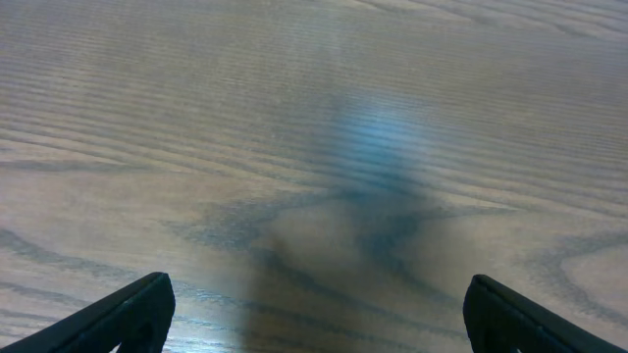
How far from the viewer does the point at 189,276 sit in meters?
0.18

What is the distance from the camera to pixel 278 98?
239 millimetres

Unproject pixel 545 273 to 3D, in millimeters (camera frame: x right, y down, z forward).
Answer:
(145, 61, 200)

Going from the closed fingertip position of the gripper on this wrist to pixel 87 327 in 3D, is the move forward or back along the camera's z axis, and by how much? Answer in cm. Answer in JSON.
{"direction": "back", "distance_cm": 3.3}

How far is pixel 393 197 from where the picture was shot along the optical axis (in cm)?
21.4

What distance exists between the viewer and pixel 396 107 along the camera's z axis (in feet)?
0.80

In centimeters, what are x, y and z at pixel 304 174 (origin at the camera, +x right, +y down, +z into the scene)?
(-0.8, -0.2, 21.6)

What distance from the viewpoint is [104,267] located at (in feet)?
0.60

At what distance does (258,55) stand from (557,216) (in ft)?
0.82

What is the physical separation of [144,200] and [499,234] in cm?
23.1

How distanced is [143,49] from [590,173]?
35.2 cm

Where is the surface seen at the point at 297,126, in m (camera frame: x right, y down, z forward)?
(-0.013, -0.036, 0.230)

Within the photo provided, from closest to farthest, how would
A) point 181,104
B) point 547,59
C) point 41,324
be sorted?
point 41,324, point 181,104, point 547,59

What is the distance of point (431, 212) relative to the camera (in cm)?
21.1

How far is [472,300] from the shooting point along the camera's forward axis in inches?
3.58

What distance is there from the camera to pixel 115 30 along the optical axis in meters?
0.26

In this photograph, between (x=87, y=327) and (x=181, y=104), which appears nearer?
(x=87, y=327)

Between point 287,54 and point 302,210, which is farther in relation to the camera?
point 287,54

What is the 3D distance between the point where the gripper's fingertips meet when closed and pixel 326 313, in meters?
0.10

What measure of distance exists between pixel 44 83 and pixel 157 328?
23.8 cm

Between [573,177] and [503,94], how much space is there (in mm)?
81

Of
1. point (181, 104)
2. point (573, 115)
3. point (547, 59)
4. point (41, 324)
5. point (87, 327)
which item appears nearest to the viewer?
point (87, 327)

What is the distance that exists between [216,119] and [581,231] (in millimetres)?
263

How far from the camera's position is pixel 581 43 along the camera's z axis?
28.6 cm

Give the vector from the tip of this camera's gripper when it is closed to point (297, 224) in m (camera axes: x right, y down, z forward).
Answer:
(-0.011, -0.004, 0.106)

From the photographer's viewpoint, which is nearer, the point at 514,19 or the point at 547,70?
the point at 547,70

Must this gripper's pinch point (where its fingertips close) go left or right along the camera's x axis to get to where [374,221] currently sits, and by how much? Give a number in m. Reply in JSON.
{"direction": "right", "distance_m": 0.038}
